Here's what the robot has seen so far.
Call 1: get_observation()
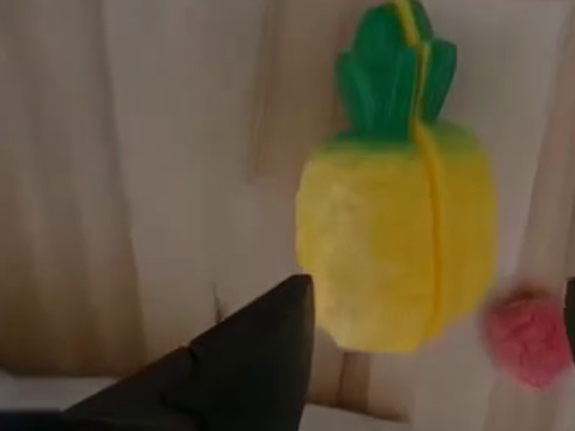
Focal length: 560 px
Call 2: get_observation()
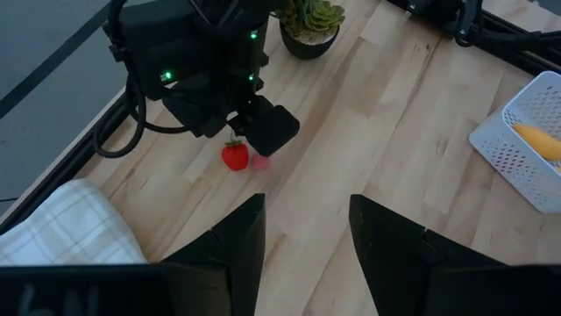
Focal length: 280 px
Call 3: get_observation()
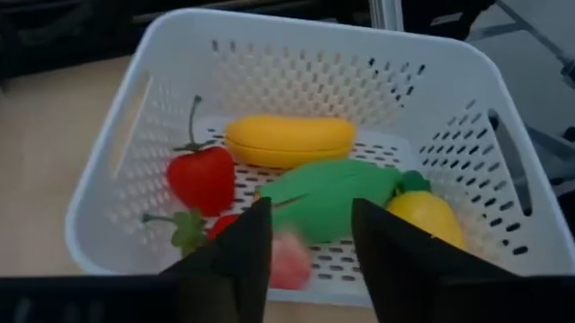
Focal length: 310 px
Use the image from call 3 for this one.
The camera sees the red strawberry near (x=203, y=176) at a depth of 198 mm.
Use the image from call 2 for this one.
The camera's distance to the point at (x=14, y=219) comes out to 380 mm.
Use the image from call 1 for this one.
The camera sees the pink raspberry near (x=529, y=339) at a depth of 157 mm.
